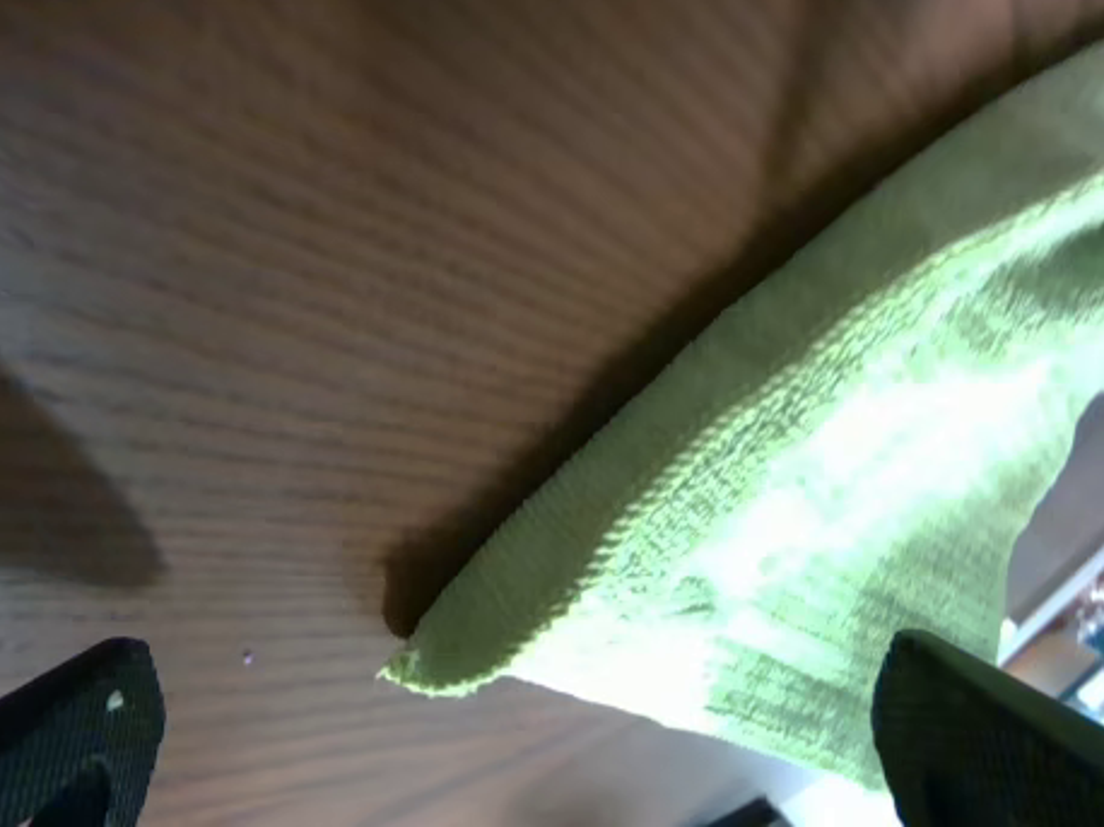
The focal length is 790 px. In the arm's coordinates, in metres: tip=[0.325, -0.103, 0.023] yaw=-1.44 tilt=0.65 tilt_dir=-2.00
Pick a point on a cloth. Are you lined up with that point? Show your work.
Cloth: at (868, 536)
Where the gripper would land, going straight down: (368, 482)
Offset right in the picture ≈ 0.161 m
Offset up in the picture ≈ -0.124 m
Picture right, in the arm's axes = (cos(yaw), sin(yaw)) = (cos(-1.44), sin(-1.44)) = (0.130, -0.991)
Picture up, in the arm's axes = (-sin(yaw), cos(yaw)) = (0.991, 0.130)
Move = offset right × picture right + offset up × picture up = 0.161 × (0.130, -0.991) + (-0.124) × (0.991, 0.130) = (-0.102, -0.176) m
Goal = tip + move = (0.325, -0.103) + (-0.102, -0.176) = (0.223, -0.279) m
Distance to move = √((-0.102)² + (-0.176)²) = 0.203 m
Lined up (within 0.02 m)? 0.203 ≥ 0.02, so no
